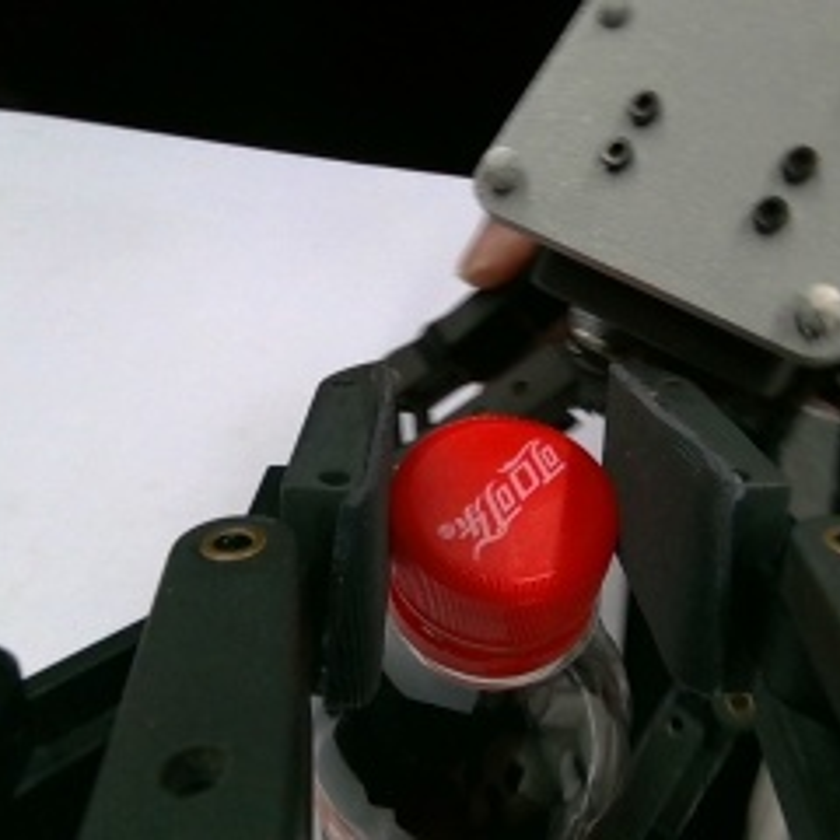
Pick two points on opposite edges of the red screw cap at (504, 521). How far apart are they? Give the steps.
Physical size ≈ 3.9 cm
Opposite edges: (504, 418), (504, 687)
Apparent size = 687 - 418 = 269 px
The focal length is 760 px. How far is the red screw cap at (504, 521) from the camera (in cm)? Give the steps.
Depth = focal length × physical size / apparent size = 760 × 3.9 / 269 = 11.0 cm
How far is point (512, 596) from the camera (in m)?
0.101
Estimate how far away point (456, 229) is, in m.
0.481
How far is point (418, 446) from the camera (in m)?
0.113
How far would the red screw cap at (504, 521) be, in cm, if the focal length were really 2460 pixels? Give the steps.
Depth = focal length × physical size / apparent size = 2460 × 3.9 / 269 = 35.7 cm
